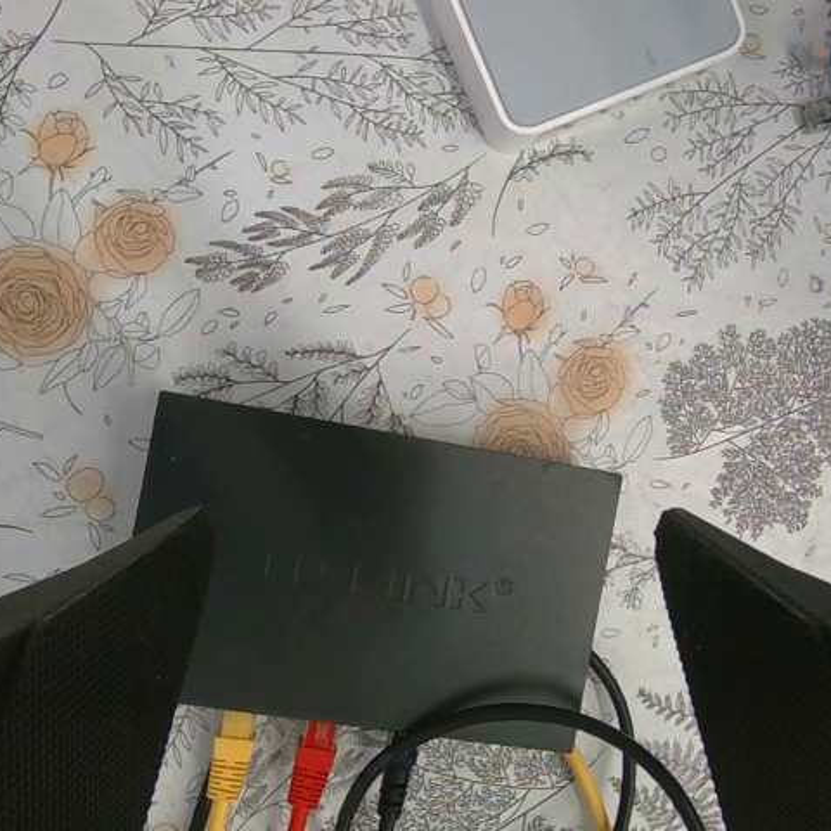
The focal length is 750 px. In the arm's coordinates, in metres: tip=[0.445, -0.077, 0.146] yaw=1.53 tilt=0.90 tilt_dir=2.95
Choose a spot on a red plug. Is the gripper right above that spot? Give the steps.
Red plug: at (319, 743)
Going straight down, the gripper lands at: (385, 482)
Gap right in the image ≈ -0.021 m
Gap up in the image ≈ -0.090 m
Image right, in the arm's axes = (cos(yaw), sin(yaw)) = (cos(1.53), sin(1.53)) = (0.041, 0.999)
Image up, in the arm's axes = (-sin(yaw), cos(yaw)) = (-0.999, 0.041)
Move = gap right × image right + gap up × image up = -0.021 × (0.041, 0.999) + (-0.090) × (-0.999, 0.041) = (0.089, -0.025) m
New position = tip + move = (0.445, -0.077) + (0.089, -0.025) = (0.534, -0.102) m
Length of the move = √(0.089² + (-0.025)²) = 0.092 m
Lined up (within 0.02 m)? 0.092 ≥ 0.02, so no
